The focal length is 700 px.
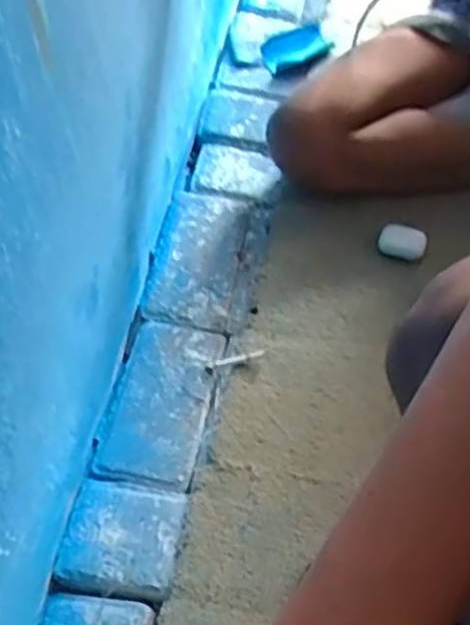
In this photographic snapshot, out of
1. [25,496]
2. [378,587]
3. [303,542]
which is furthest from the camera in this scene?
[303,542]

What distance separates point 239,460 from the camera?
2.462 ft

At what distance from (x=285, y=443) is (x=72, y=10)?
457mm

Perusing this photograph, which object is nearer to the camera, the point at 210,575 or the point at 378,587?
the point at 378,587

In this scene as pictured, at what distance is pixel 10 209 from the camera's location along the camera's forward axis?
1.755 feet

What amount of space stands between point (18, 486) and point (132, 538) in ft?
0.526

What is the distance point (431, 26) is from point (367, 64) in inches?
6.17

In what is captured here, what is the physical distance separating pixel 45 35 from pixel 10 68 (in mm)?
62

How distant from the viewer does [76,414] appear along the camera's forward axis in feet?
2.386

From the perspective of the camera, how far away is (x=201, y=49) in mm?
1052

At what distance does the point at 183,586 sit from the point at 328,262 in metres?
0.460

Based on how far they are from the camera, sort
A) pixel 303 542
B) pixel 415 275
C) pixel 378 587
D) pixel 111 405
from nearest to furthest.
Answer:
pixel 378 587 → pixel 303 542 → pixel 111 405 → pixel 415 275

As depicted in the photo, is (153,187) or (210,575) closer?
(210,575)

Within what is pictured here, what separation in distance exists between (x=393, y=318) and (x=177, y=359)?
268mm

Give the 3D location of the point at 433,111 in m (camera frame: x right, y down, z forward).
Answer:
(0.267, -0.268, 0.961)

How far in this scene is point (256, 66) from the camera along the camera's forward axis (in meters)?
1.168

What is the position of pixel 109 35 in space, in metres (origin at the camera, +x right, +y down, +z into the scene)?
(-0.114, -0.253, 0.688)

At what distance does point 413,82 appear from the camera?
3.304 feet

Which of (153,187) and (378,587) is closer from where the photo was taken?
(378,587)

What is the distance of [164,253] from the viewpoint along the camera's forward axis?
0.942 metres

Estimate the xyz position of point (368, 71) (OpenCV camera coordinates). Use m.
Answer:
(0.178, -0.318, 0.963)

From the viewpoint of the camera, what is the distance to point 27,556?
2.102ft

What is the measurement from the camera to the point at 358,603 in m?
0.207
